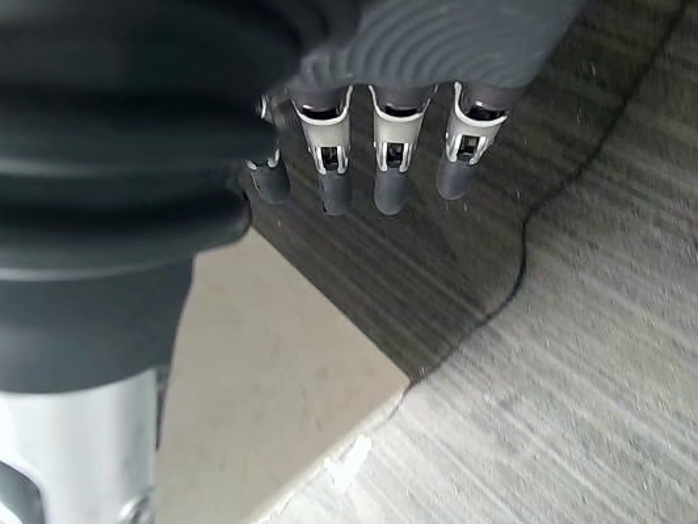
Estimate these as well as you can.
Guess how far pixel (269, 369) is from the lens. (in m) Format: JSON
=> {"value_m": 0.82}
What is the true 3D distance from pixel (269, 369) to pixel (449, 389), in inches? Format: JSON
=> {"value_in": 15}
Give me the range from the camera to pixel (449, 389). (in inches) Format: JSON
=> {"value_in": 34}
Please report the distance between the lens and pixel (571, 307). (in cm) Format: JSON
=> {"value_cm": 64}
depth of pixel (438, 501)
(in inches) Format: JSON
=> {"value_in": 38}
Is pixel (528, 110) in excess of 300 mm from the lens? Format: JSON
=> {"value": true}
